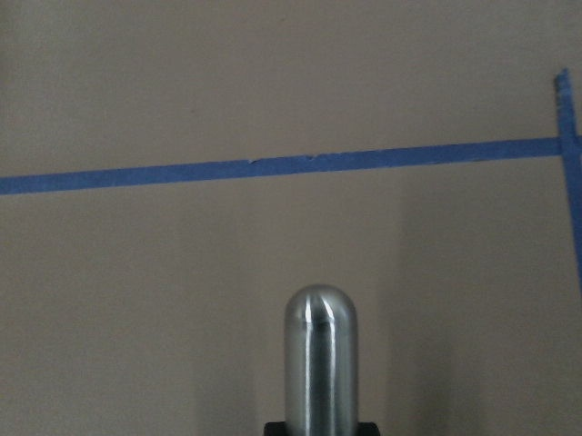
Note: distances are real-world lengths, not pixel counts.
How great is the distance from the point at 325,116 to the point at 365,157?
0.031 m

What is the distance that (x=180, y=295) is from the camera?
22.5 cm

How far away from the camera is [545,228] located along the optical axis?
0.718 ft

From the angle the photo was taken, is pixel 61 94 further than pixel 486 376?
Yes

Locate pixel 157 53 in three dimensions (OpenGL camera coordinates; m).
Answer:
(-0.074, 0.093, -0.235)

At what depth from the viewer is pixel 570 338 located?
214mm

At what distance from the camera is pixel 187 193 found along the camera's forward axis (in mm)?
229

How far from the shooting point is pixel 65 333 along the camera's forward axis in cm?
22.7

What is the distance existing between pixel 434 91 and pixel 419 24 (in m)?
0.038

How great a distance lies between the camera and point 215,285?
0.225 meters

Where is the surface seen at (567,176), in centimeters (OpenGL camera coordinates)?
(14.5, 2.3, -22.0)

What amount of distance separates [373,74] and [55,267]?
0.662 feet

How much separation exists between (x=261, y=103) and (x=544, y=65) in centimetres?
15.3

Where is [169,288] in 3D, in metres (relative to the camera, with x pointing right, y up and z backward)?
(-0.065, -0.036, -0.226)

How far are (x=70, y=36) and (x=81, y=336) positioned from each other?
167 mm

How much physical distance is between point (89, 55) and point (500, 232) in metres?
0.244

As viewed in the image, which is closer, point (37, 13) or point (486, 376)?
point (486, 376)

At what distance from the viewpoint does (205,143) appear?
23.0cm

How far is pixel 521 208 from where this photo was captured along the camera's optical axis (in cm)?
22.0

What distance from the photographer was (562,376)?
0.213m
